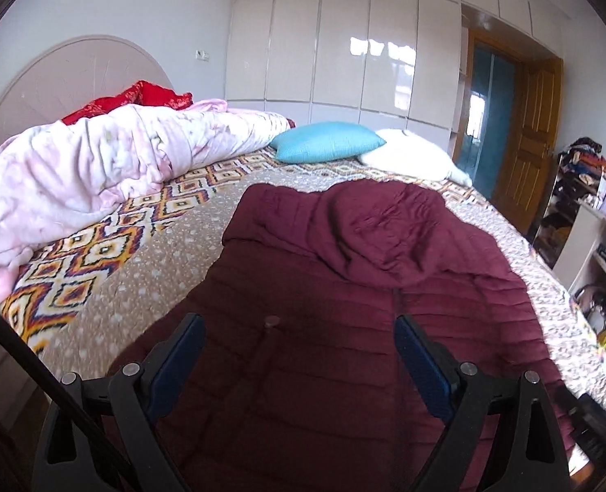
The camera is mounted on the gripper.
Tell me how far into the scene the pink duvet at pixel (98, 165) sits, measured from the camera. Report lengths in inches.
17.2 in.

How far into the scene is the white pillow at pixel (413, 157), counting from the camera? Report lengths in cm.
88.7 cm.

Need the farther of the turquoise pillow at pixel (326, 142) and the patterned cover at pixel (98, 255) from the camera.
The turquoise pillow.

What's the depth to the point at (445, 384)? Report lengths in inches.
2.4 in.

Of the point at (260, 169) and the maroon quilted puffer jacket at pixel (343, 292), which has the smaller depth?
The maroon quilted puffer jacket at pixel (343, 292).

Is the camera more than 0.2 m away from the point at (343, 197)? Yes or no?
Yes.

